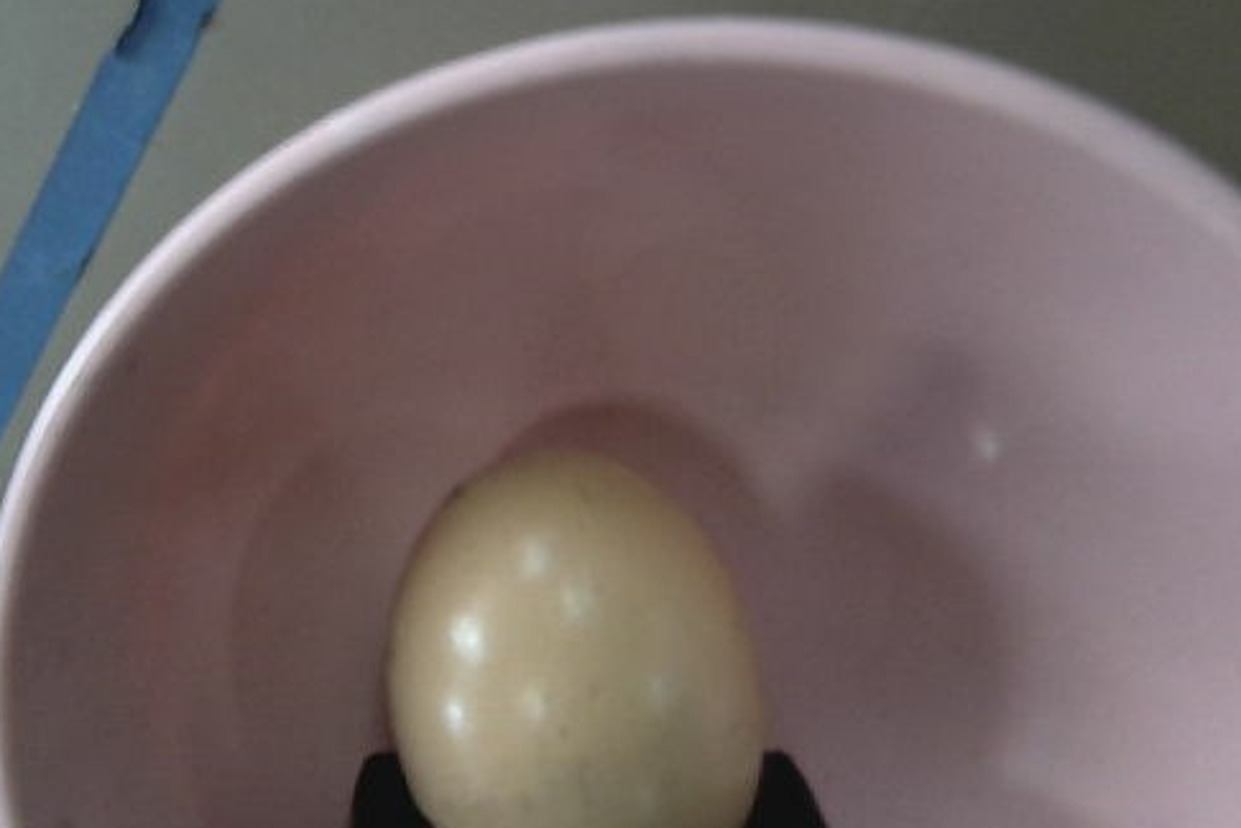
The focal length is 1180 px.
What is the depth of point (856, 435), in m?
0.144
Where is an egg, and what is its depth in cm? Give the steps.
Location: (575, 709)
Edge pixels: (395, 730), (758, 669)
Span in the image = sqrt((758 - 395)^2 + (730 - 669)^2) = 368 px
Real span ≈ 4.3 cm
Distance = focal length * real span / span in the image = 1180 * 4.3 / 368 = 13.8 cm
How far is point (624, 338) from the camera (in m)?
0.144
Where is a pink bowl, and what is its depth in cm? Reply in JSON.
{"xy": [940, 333], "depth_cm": 12.7}
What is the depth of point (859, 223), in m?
0.117
